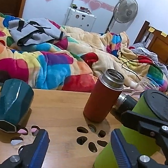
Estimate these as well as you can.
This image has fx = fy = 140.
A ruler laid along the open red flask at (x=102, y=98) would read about 135 millimeters.
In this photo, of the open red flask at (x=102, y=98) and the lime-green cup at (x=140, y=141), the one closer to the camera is the lime-green cup.
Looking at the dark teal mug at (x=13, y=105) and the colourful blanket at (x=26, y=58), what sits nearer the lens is the dark teal mug.
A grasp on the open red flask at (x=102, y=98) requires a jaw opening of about 59 millimeters.
